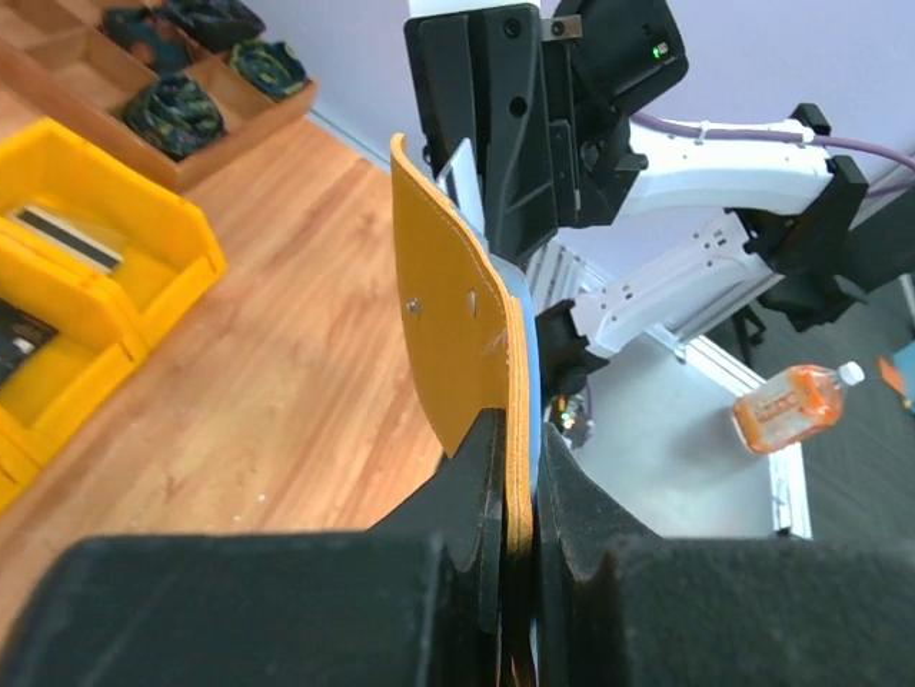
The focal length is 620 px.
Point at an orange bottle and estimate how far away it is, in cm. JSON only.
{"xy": [791, 408], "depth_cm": 92.2}
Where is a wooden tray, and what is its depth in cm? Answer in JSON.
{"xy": [33, 42], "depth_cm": 63.0}
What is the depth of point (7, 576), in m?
0.416
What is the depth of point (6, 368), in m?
0.462
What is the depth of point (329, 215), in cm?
75.0
